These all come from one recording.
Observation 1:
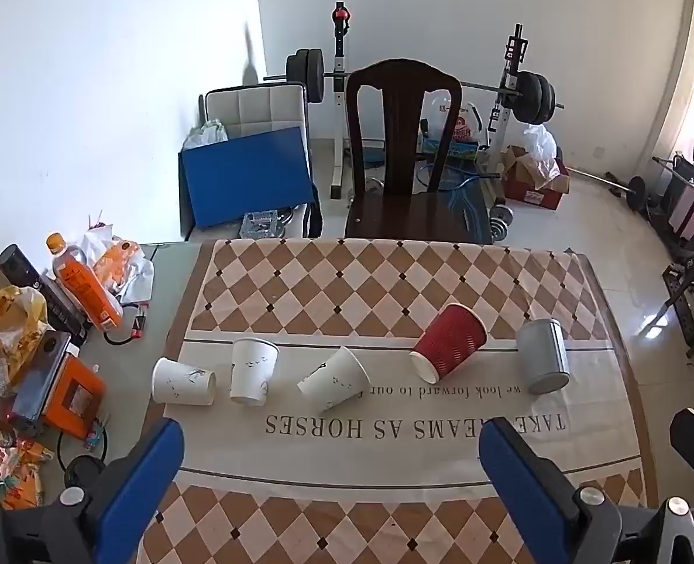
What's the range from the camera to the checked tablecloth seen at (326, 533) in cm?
40.0

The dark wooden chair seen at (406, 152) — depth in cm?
132.3

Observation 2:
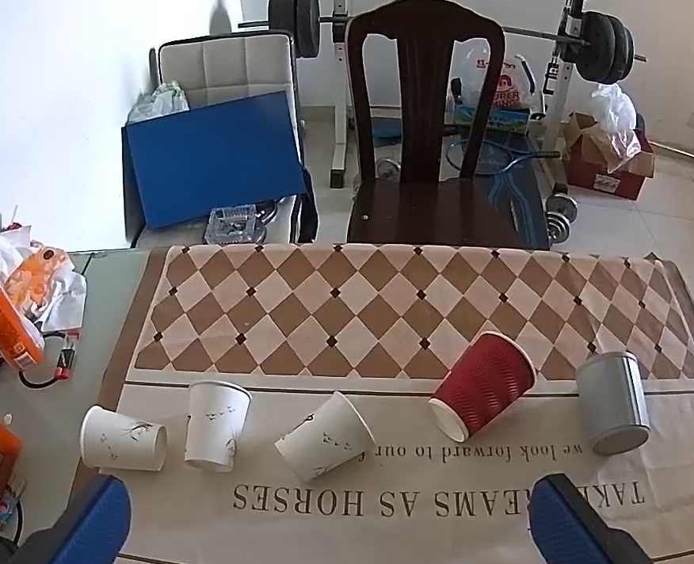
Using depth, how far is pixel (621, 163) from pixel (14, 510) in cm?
238.4

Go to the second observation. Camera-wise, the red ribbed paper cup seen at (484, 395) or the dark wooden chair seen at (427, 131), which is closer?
red ribbed paper cup

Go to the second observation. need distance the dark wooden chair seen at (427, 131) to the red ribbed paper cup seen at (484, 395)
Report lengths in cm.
100.4

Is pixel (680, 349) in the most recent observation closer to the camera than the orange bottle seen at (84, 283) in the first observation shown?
no

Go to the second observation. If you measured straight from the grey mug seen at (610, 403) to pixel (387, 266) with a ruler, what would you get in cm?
38.0

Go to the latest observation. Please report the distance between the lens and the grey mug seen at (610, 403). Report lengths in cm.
49.0

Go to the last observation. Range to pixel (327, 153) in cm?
233.1

